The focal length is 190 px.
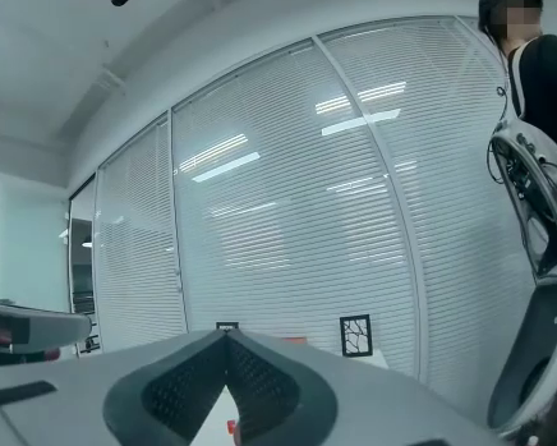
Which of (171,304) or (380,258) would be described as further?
(171,304)

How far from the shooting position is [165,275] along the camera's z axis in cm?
95.8

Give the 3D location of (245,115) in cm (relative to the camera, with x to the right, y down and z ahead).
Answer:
(-15.8, -59.6, 99.5)

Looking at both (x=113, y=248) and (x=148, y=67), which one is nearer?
(x=113, y=248)

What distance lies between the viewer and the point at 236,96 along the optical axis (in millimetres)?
1039

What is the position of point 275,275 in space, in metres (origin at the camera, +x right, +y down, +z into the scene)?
(-0.009, 0.221, 0.806)

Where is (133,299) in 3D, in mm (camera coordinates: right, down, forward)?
(-960, 523, 1004)

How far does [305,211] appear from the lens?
0.821 meters

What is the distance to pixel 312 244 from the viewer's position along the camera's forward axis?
790 mm

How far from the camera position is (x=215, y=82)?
1.094m

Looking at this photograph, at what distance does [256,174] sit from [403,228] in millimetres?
660

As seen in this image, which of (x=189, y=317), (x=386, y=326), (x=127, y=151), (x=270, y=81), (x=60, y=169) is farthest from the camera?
(x=60, y=169)

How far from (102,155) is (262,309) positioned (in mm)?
2079

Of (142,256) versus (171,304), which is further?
(142,256)

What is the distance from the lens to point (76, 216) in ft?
5.452

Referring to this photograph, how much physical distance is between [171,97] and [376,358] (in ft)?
6.386

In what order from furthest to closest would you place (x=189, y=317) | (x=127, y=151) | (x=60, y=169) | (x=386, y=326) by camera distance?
(x=60, y=169)
(x=127, y=151)
(x=189, y=317)
(x=386, y=326)

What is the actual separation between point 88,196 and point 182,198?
5.666ft

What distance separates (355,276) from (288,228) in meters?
0.330

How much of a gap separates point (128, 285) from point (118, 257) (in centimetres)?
25.8

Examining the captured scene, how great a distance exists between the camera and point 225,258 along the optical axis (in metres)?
0.878

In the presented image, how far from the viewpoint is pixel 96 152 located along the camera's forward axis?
1.452m

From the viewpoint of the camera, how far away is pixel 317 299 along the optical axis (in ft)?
2.444
